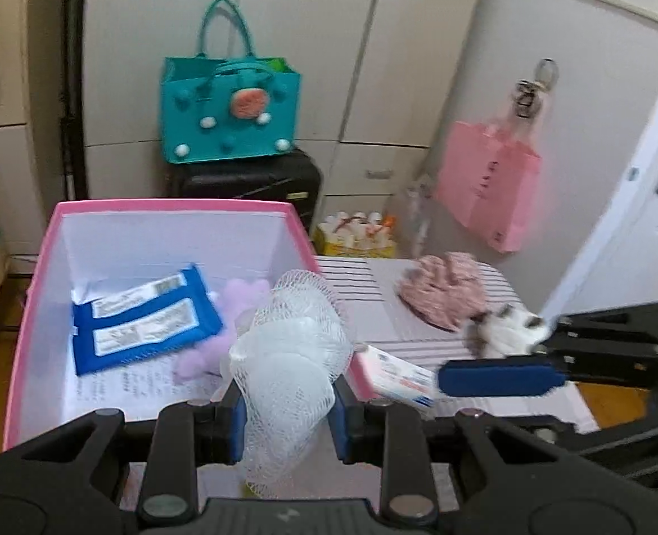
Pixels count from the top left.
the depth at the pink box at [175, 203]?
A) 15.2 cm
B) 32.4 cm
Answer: B) 32.4 cm
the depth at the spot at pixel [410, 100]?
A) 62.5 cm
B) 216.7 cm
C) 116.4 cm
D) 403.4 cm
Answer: C) 116.4 cm
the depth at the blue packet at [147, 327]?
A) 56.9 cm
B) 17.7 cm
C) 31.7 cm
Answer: C) 31.7 cm
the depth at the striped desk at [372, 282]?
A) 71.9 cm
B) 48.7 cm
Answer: B) 48.7 cm
